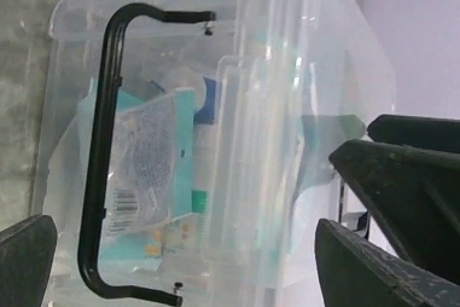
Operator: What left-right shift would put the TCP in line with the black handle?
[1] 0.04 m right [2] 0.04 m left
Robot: [2]
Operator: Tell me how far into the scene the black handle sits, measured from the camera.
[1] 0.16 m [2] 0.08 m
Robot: [1]
